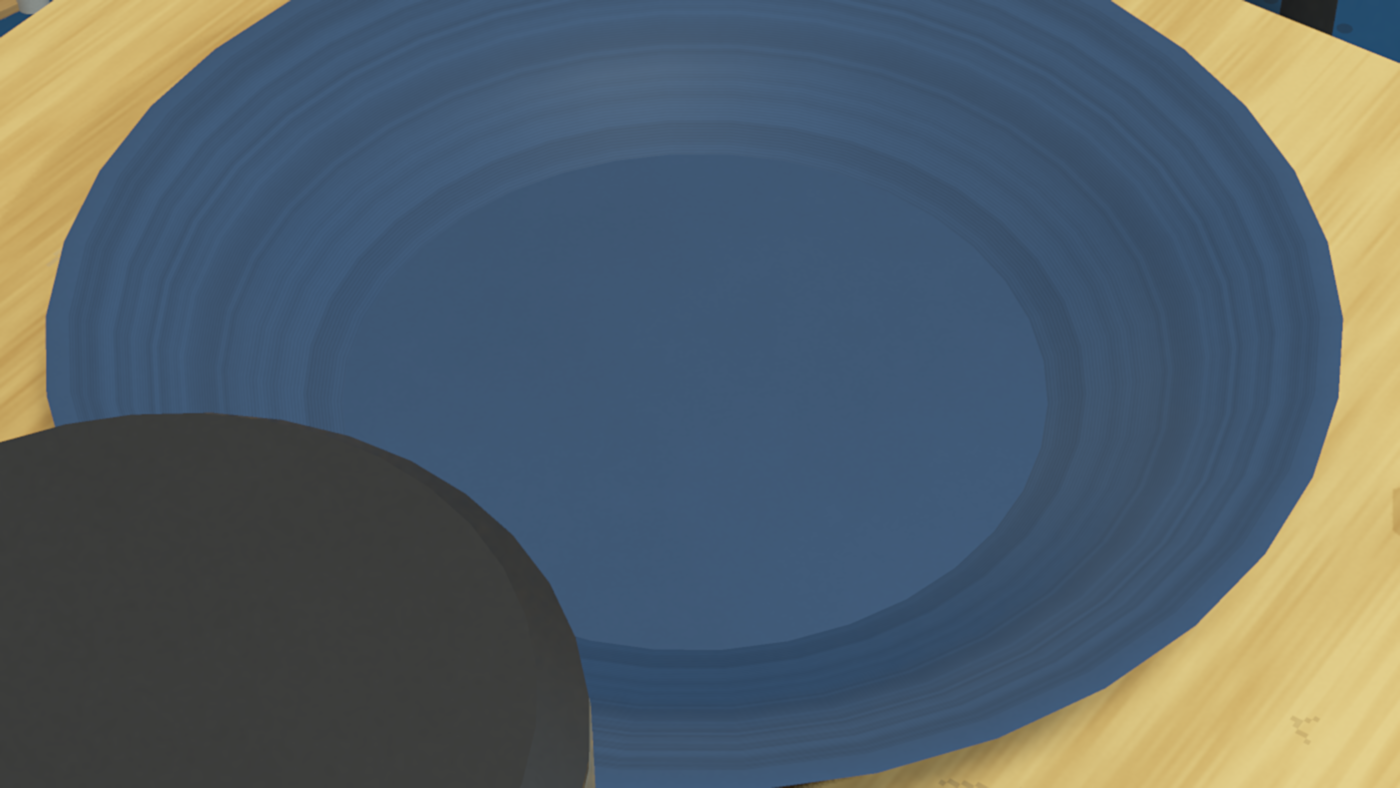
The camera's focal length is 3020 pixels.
camera range to the plate located at (750, 336):
42.2 cm
distance from camera to the spot at pixel (599, 85):
45.3 cm
true distance the spot at pixel (1351, 153) to the plate located at (750, 336):
10.1 cm
distance camera to the spot at pixel (839, 316):
42.4 cm
point-to-point distance the spot at pixel (863, 202)–the spot at pixel (839, 316):
2.5 cm
depth at the spot at pixel (863, 202):
44.1 cm
